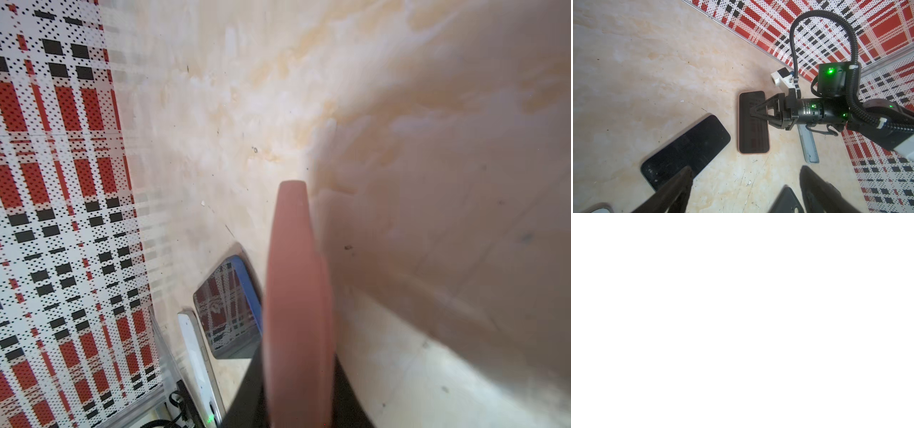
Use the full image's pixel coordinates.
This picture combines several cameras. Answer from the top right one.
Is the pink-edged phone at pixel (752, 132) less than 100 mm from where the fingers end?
No.
